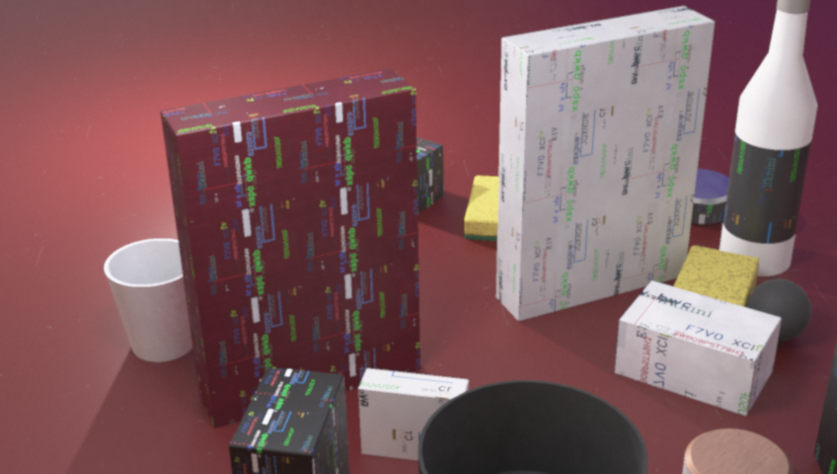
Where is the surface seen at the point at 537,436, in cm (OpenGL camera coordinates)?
(9.8, -16.5, -95.2)

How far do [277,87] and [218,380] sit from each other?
786 mm

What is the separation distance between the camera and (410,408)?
0.962 metres

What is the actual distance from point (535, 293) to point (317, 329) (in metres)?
0.249

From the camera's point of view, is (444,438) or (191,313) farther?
(191,313)

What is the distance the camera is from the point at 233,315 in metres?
0.983

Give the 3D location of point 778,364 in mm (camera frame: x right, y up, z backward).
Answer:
(343, -122, -1101)

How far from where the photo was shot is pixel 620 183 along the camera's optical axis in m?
1.142

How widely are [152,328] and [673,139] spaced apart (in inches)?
21.23

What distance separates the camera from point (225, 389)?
1.015 meters

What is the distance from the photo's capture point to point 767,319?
1.059 meters

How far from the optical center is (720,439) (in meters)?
0.954

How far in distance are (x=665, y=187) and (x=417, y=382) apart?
1.200 ft

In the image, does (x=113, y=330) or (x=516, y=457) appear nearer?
(x=516, y=457)

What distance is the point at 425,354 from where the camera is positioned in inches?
44.27

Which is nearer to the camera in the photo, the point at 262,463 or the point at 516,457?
the point at 262,463

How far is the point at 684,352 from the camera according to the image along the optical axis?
3.411 ft
